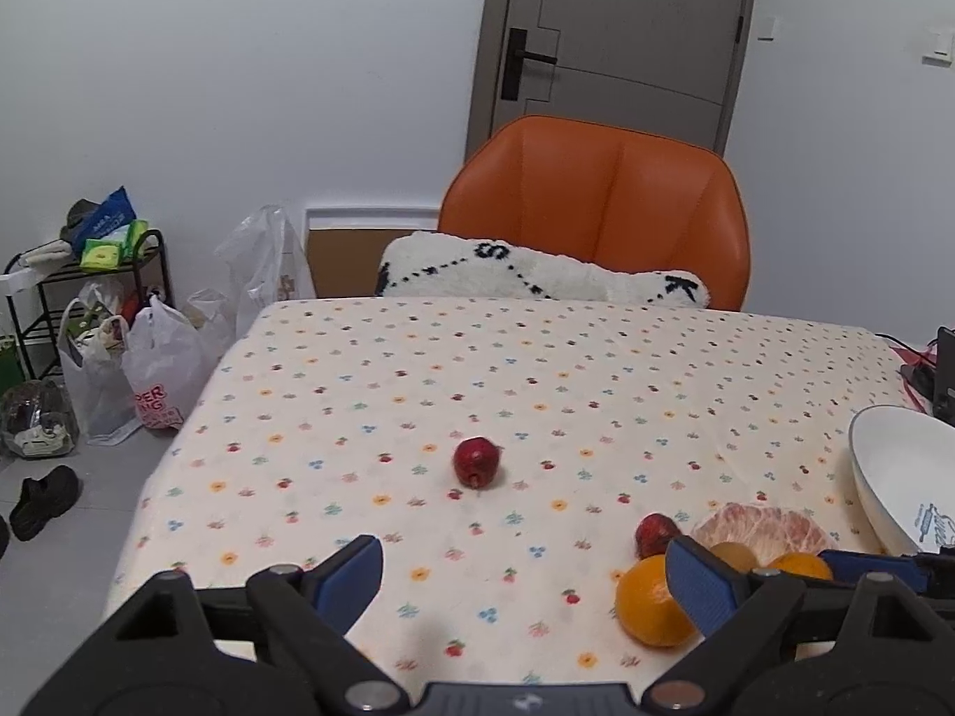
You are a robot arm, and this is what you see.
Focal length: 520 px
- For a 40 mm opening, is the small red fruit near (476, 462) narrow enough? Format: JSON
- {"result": true}
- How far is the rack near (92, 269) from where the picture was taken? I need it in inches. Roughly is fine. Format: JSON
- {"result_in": 44}
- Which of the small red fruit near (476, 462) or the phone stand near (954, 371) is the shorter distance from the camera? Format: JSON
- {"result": "small red fruit"}
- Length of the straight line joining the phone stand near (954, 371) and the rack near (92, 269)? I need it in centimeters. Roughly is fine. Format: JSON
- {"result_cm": 194}
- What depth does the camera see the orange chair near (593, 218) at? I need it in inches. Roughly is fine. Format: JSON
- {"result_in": 31}
